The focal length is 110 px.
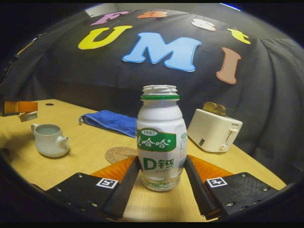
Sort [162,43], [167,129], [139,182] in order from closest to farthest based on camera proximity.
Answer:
[167,129]
[139,182]
[162,43]

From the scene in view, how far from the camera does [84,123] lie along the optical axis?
1.115 ft

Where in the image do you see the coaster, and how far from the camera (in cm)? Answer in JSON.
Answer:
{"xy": [118, 152], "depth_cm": 22.4}

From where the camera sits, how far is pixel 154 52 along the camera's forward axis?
446 mm

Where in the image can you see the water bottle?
[159, 127]

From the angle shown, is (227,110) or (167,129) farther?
(227,110)

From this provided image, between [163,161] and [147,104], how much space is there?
0.071 m

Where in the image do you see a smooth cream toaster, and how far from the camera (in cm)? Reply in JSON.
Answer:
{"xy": [213, 136], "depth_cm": 31.4}

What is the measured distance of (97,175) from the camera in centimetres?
7.9

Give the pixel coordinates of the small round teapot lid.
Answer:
(28, 116)

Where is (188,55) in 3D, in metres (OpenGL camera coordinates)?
(0.173, 0.330, -0.429)

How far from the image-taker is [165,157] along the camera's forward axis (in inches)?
4.09

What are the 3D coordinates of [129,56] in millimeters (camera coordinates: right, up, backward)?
(-111, 335, -464)

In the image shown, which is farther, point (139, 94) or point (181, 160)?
point (139, 94)

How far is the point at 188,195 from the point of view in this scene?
119 mm

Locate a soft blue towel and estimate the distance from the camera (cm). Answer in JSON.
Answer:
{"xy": [109, 121], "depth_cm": 37.0}

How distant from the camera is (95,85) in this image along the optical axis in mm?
533

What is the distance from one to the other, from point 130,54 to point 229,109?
0.619 meters

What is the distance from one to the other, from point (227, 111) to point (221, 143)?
283 mm

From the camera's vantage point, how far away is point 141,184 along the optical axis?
0.143 metres

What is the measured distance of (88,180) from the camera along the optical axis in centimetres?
6.0

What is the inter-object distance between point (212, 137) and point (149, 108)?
30.8 centimetres
